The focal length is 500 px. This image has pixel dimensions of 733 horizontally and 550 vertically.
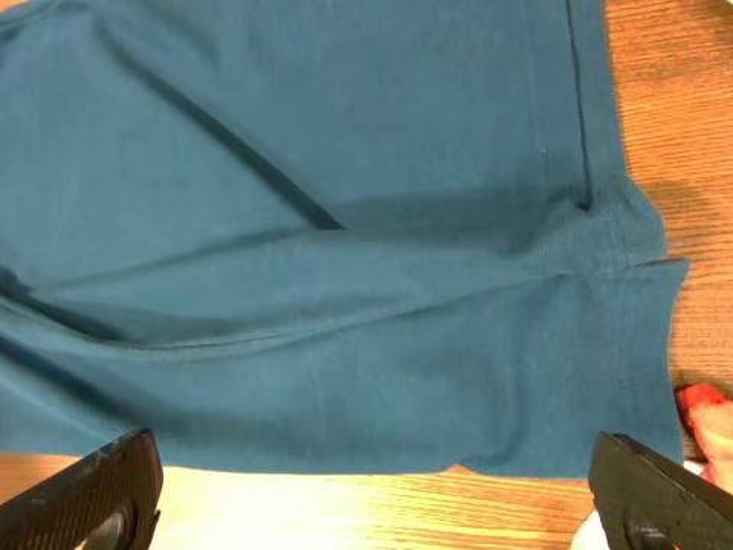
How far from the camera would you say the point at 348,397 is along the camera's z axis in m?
0.286

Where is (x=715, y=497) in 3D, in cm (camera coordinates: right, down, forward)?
(4.8, 3.0, 6.5)

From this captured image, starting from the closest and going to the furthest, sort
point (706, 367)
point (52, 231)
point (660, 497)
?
1. point (660, 497)
2. point (706, 367)
3. point (52, 231)

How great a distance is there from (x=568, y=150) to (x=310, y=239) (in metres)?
0.151

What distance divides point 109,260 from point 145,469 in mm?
298

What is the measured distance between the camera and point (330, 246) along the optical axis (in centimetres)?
29.2

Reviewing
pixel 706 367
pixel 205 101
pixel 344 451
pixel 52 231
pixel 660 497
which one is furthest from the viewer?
pixel 52 231

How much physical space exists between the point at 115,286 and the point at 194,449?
0.409 ft

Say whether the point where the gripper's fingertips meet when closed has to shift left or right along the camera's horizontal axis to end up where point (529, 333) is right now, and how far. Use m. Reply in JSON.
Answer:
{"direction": "right", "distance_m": 0.080}

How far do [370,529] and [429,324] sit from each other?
0.121m

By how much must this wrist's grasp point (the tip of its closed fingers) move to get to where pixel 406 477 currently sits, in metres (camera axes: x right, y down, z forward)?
(0.019, 0.077, 0.178)

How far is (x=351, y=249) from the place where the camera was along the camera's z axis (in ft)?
0.944

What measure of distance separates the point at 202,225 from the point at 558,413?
0.240 m

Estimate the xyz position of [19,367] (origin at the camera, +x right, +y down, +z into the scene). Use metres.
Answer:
(-0.260, 0.069, 0.378)

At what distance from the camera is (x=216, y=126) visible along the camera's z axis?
323 millimetres

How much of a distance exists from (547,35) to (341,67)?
0.382 feet

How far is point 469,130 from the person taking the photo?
0.266 meters

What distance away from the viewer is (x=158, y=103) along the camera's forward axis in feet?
1.115

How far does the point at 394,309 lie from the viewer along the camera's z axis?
0.278 meters

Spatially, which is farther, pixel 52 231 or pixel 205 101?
pixel 52 231

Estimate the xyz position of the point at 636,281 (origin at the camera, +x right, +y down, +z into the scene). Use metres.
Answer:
(0.132, 0.003, 0.236)

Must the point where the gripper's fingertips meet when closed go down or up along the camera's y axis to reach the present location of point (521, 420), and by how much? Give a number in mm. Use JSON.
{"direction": "down", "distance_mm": 41}

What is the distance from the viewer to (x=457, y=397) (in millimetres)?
264

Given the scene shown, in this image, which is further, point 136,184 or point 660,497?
point 136,184

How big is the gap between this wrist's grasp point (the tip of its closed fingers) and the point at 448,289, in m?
0.180

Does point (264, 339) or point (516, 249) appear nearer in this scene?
point (516, 249)

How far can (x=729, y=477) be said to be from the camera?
209 mm
